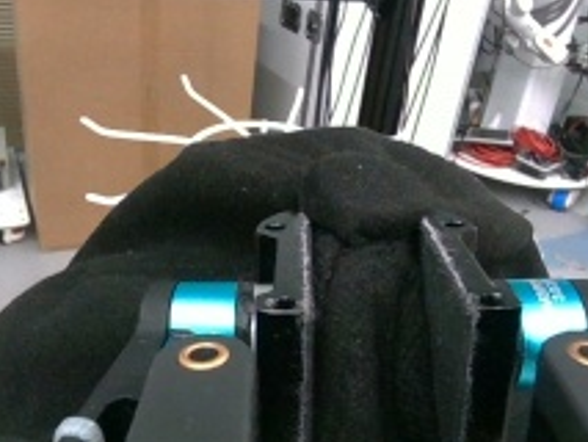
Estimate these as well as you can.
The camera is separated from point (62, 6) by 1703 mm.
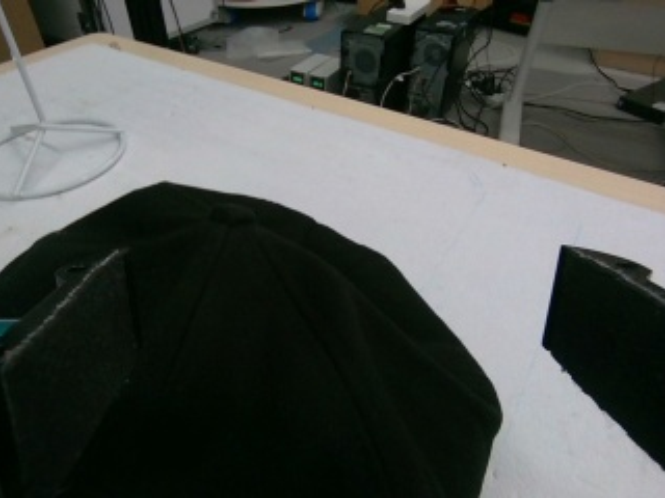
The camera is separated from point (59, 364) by 64 mm.
